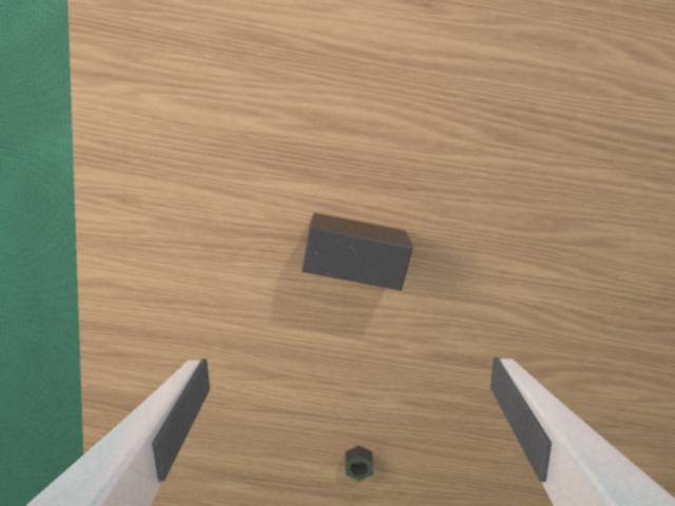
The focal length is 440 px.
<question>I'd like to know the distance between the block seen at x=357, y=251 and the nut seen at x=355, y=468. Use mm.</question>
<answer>291</answer>
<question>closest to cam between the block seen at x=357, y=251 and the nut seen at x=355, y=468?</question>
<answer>block</answer>
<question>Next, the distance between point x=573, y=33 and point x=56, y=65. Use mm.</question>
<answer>1043</answer>
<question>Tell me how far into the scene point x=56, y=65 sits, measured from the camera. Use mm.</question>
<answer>982</answer>
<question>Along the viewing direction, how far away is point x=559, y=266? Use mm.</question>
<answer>447</answer>
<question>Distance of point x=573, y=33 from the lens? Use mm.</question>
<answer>381</answer>
